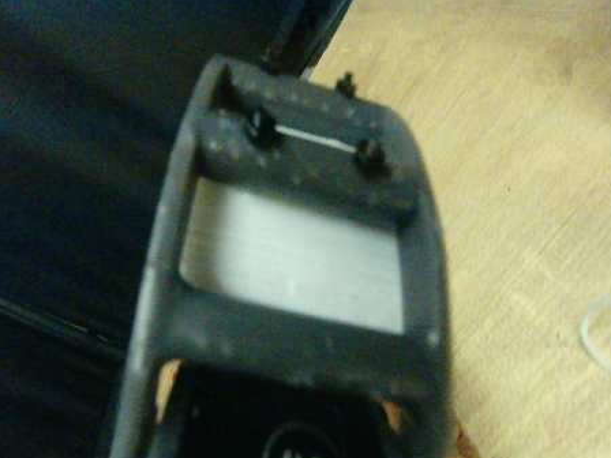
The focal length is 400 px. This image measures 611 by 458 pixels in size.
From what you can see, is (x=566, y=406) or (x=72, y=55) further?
(x=72, y=55)

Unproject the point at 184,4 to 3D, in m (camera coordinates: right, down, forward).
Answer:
(-0.189, -0.347, 0.563)

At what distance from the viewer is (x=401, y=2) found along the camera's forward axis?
1.560ft

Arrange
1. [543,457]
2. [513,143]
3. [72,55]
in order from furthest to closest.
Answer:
1. [72,55]
2. [513,143]
3. [543,457]

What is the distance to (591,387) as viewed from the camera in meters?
0.170

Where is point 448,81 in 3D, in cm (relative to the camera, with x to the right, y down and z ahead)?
(11.4, -12.2, 33.4)

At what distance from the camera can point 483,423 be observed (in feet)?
0.640

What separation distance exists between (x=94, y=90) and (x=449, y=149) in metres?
0.516

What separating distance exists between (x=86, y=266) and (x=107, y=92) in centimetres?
29.2

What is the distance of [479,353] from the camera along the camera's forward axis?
0.694ft

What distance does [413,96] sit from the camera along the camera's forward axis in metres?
0.363

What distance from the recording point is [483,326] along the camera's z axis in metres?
0.217

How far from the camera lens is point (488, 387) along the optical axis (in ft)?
0.657

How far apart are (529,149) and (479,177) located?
0.103ft

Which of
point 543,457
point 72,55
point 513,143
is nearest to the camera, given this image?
point 543,457

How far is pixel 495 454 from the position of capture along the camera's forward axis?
0.185 metres

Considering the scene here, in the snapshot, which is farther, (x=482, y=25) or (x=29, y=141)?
(x=29, y=141)

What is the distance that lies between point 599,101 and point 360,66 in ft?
1.008

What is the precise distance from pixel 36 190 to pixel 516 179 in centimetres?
62.2

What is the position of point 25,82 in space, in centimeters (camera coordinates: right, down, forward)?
(-40.7, -21.3, 49.9)

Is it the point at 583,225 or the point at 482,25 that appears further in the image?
the point at 482,25

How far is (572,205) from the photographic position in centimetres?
21.0

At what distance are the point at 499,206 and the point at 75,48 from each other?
0.581m
